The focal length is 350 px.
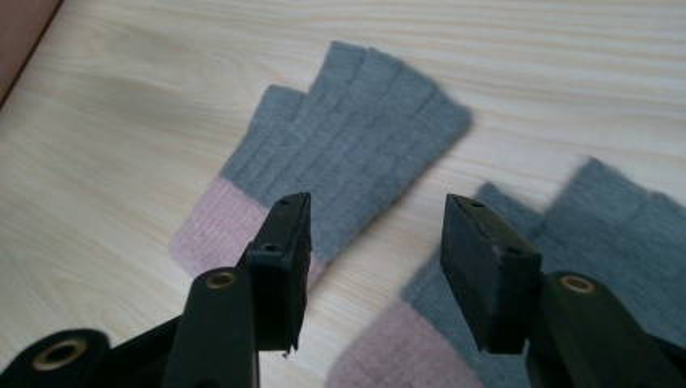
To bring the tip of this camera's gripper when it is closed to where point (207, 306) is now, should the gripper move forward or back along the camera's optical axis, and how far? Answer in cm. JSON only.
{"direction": "back", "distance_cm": 5.1}

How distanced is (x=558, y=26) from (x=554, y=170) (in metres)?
0.07

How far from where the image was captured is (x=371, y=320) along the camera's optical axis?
16.4cm

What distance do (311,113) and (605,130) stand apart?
139 mm

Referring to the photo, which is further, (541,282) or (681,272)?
(681,272)

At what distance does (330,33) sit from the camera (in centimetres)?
21.6

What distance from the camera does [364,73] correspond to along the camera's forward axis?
188mm

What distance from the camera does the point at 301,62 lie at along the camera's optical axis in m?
0.22

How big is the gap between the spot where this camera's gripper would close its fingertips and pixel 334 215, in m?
0.06

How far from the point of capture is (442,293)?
14.5 centimetres

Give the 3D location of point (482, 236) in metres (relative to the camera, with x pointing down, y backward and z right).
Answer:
(0.009, -0.073, 0.029)

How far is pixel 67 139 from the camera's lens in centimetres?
28.2

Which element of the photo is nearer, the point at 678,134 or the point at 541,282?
the point at 541,282

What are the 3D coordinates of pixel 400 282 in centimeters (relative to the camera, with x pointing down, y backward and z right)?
(4.1, -16.3, 2.7)

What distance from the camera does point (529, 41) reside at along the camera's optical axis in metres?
0.17

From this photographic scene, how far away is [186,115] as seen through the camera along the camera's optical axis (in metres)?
0.24

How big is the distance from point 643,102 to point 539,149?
0.04 m

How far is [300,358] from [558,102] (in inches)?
6.74

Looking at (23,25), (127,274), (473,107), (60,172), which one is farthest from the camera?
(23,25)

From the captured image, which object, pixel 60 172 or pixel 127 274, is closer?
pixel 127 274

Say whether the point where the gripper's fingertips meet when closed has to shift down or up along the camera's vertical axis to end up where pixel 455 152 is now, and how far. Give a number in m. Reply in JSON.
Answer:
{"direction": "up", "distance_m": 0.029}

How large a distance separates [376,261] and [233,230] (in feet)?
0.25

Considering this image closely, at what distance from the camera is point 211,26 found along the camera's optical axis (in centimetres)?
25.7

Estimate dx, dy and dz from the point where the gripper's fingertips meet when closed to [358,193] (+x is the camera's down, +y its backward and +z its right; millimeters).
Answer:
(-9, -57, -1)

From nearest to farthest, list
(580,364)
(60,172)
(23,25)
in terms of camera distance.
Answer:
(580,364)
(60,172)
(23,25)

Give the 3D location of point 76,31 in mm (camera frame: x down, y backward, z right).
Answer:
(-150, -319, -242)

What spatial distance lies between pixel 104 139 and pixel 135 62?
0.07 m
